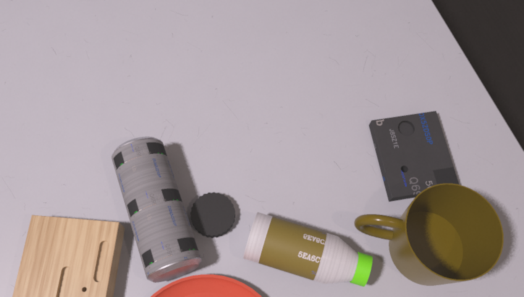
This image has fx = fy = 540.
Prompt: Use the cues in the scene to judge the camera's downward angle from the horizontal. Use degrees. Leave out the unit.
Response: 69

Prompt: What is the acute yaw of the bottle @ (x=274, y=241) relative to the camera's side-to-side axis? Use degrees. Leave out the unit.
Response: 17

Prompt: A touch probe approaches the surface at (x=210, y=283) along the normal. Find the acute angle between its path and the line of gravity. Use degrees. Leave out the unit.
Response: 36

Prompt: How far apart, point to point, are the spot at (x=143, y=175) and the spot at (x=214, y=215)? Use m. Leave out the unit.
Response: 0.08

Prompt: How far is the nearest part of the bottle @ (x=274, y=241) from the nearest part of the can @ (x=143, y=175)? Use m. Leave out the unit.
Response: 0.04

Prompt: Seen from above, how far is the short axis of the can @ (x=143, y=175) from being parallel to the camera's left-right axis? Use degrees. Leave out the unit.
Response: 25

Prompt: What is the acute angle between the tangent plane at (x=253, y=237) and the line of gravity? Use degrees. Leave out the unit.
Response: 75

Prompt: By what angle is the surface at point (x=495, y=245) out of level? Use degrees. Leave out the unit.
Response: 87

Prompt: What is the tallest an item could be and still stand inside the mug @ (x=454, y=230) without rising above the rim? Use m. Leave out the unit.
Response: 0.08

